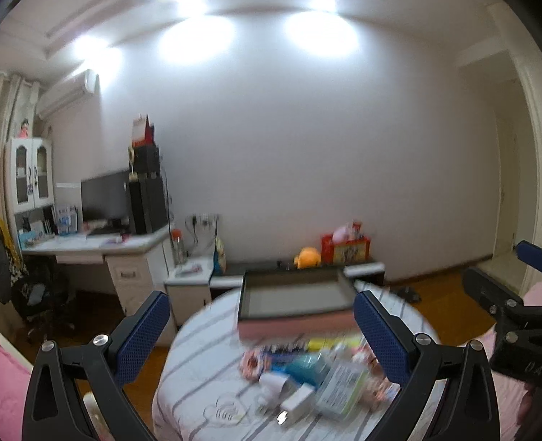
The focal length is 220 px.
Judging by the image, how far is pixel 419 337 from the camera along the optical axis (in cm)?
6.4

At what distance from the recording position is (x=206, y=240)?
1.58 metres

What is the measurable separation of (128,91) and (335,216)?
1.99 metres

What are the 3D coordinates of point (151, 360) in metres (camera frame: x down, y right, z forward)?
(0.880, -0.745, 1.036)

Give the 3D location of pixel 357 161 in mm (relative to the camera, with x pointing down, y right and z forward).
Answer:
(-456, 669, 1582)

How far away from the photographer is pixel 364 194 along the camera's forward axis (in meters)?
1.63

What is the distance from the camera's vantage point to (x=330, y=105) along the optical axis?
1492mm

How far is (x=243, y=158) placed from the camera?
151.9 cm

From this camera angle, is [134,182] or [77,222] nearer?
[134,182]

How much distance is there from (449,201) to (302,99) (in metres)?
1.73

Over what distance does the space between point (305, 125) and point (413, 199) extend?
1133mm

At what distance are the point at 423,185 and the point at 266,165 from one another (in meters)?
1.44

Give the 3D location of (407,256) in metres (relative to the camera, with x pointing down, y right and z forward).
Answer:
(0.321, 1.268, 1.762)

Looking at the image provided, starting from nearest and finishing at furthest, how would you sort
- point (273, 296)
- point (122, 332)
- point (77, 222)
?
point (122, 332) < point (273, 296) < point (77, 222)

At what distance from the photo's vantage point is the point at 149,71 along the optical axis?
1319mm

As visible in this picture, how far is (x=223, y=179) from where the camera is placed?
5.031 ft

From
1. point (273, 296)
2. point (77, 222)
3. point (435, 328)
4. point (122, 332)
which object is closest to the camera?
point (122, 332)

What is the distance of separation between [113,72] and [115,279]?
70.23 inches

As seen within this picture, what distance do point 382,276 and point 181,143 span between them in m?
1.70

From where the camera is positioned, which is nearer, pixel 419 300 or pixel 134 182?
pixel 134 182

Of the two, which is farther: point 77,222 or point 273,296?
point 77,222

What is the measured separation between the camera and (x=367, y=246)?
147.4 centimetres

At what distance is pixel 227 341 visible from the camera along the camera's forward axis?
399 millimetres
